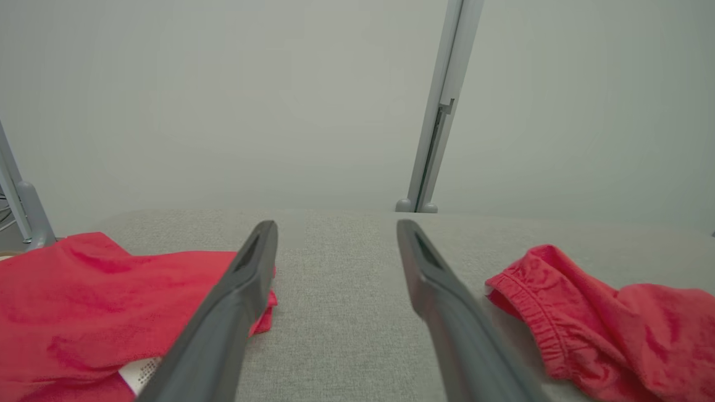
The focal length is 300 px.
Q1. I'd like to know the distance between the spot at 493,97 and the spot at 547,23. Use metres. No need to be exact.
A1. Straight line: 0.17 metres.

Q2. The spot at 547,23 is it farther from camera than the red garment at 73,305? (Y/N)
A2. Y

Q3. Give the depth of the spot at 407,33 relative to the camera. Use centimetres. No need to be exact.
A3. Somewhere near 63 centimetres.

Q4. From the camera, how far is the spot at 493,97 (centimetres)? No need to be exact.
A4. Approximately 70 centimetres.

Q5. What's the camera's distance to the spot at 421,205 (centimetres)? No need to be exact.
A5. Roughly 82 centimetres.

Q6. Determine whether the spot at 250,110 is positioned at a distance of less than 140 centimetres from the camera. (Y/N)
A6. Y

